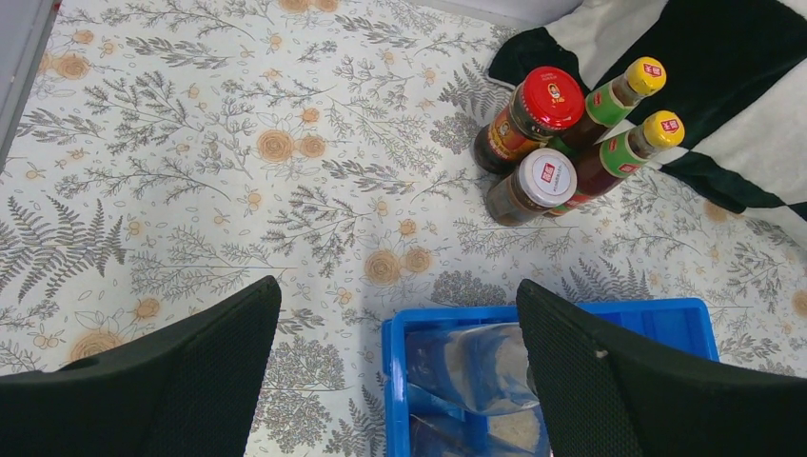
**Question:** how far in front of the tool tip is the red-lidded jar located at (x=544, y=109), along the approach
I need it in inches. Round it. Return JSON.
**Answer:** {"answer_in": 10}

**Question:** If I wanted my jaws lined up with the red-lidded jar located at (x=544, y=109), how far would I slide sideways (inches)? Round it. Return JSON. Use signs: + is right.
**Answer:** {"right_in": 5}

**Question:** How far left/right must the TCP travel to sit in line with the cap located at (x=645, y=73) (inches)? Round it. Return JSON. Positive means right.
**Answer:** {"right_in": 8}

**Question:** How much more must the gripper move forward for its fingers to be level with the cap located at (x=645, y=73) (inches)? Round it. Return JSON.
**Answer:** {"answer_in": 10}

